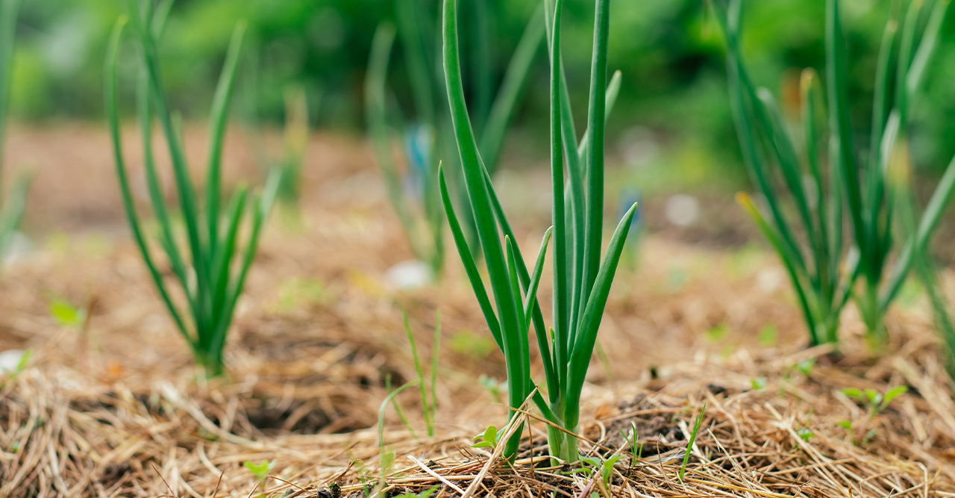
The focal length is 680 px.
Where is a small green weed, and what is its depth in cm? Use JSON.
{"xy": [692, 440], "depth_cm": 36.8}
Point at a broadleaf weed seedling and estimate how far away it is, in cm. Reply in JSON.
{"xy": [871, 409], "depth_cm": 45.2}
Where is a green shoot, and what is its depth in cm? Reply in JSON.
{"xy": [421, 379], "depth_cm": 45.7}
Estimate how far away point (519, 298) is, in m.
0.375
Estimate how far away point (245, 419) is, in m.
0.565
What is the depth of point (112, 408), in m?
0.553
